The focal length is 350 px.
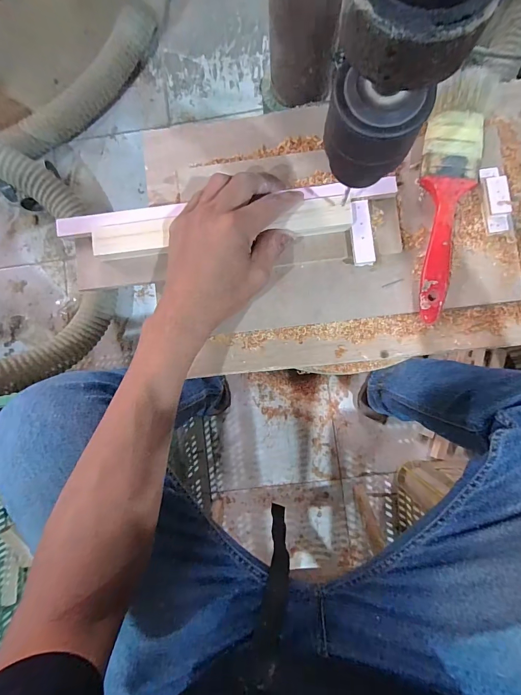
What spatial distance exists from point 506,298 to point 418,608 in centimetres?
29.8

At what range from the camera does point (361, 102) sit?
0.17 meters

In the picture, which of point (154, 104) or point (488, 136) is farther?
point (154, 104)

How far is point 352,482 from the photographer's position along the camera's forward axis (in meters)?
0.77

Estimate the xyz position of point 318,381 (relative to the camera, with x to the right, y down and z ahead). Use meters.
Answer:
(0.131, 0.077, 0.783)

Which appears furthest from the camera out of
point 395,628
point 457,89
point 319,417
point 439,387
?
point 319,417

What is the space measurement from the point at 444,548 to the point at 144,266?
15.22 inches

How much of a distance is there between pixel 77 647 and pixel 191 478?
0.56m

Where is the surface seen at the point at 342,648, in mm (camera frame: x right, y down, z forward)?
(78, 287, 330)

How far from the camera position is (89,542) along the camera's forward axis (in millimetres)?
244

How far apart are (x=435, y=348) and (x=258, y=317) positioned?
0.538ft

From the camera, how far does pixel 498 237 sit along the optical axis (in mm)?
312

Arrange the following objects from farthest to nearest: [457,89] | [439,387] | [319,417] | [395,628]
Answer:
[319,417] → [439,387] → [395,628] → [457,89]

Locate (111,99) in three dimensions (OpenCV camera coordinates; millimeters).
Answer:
(-359, -598, 834)

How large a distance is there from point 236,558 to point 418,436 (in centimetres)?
54.3

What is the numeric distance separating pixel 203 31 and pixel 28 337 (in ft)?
2.79

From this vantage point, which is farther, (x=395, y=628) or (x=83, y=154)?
(x=83, y=154)

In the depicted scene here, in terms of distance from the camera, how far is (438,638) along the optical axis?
12.24 inches

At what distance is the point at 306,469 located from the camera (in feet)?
2.55

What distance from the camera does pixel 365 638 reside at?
0.33m

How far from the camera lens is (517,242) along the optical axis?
31.3 centimetres

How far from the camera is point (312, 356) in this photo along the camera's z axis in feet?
1.05

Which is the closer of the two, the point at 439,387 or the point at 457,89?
the point at 457,89
